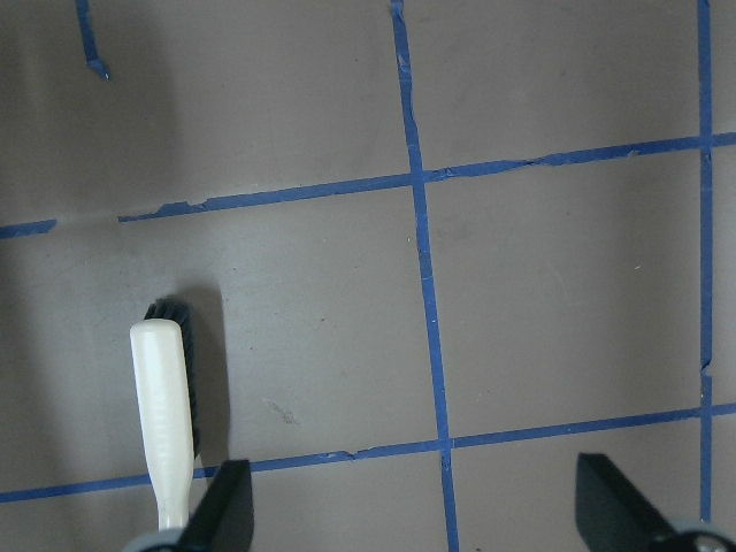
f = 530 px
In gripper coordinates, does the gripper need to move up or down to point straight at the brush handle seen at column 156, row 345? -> Down.
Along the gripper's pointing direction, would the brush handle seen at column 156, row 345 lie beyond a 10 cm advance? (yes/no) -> Yes.
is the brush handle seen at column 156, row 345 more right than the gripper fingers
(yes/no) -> No.
